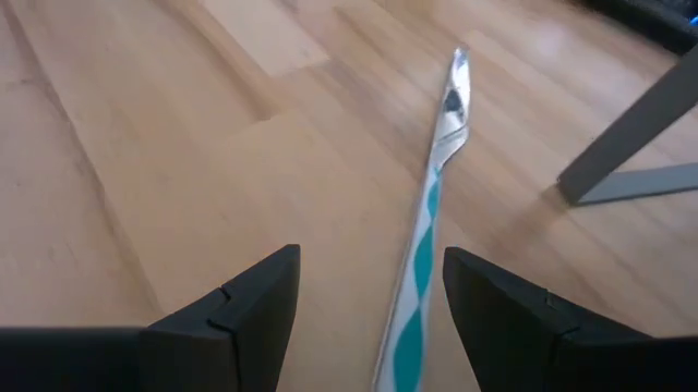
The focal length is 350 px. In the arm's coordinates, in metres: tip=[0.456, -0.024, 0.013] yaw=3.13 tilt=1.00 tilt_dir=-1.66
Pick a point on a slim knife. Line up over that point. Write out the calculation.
Slim knife: at (429, 245)
Where the gripper would land: (367, 288)
Error right in the picture ≈ 0.025 m
Error up in the picture ≈ 0.017 m
Picture right, in the arm's axes = (cos(yaw), sin(yaw)) = (cos(3.13), sin(3.13)) = (-1.000, 0.012)
Picture up, in the arm's axes = (-sin(yaw), cos(yaw)) = (-0.012, -1.000)
Move = error right × picture right + error up × picture up = 0.025 × (-1.000, 0.012) + 0.017 × (-0.012, -1.000) = (-0.025, -0.017) m
New position = tip + move = (0.456, -0.024) + (-0.025, -0.017) = (0.431, -0.041) m
Length of the move = √((-0.025)² + (-0.017)²) = 0.030 m
Lined up already (within 0.02 m)? 0.030 ≥ 0.02, so no
